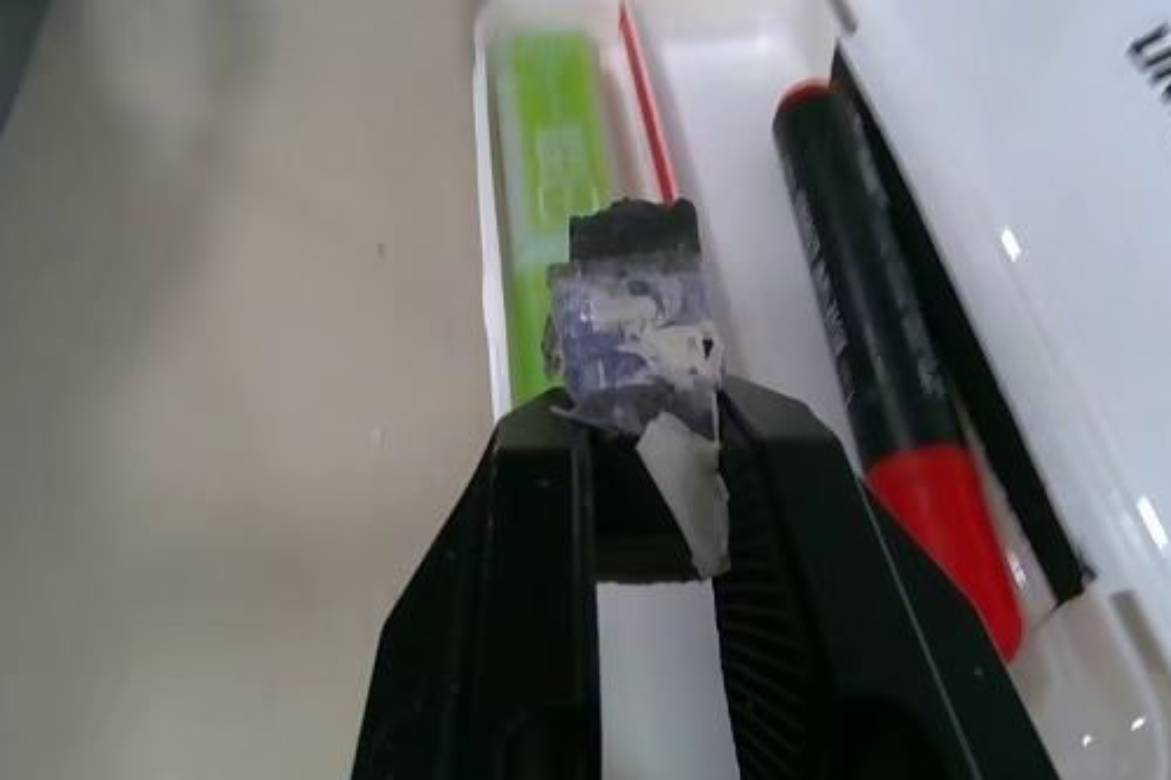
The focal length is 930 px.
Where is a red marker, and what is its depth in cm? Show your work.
Pixel: (905, 429)
Endpoints: (845, 392), (938, 361)
Size in the image = sqrt((938 - 845)**2 + (392 - 361)**2) = 98 px
Physical size ~ 1.7 cm
Depth = focal length * physical size / size in the image = 930 * 1.7 / 98 = 16.1 cm
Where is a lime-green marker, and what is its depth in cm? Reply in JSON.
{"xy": [551, 120], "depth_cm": 21.4}
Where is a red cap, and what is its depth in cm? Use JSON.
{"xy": [926, 488], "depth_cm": 14.9}
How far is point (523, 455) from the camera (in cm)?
7.6
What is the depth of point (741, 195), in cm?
21.4
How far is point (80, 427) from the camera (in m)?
0.184
